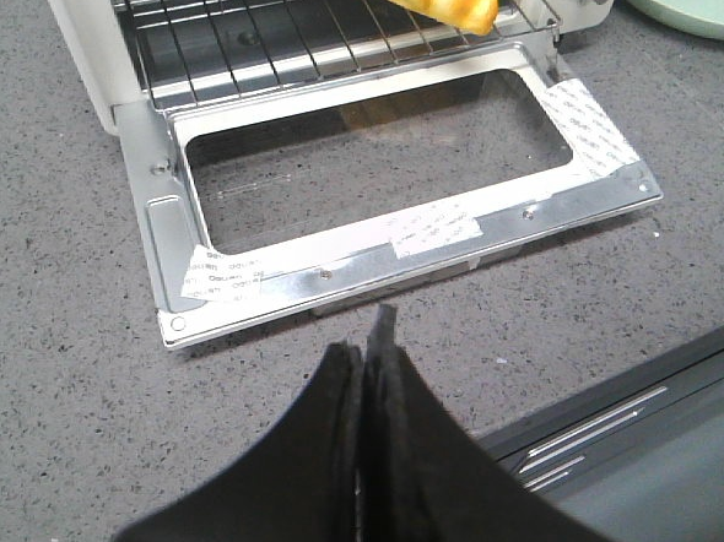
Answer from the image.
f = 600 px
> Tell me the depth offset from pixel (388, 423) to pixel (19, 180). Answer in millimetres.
289
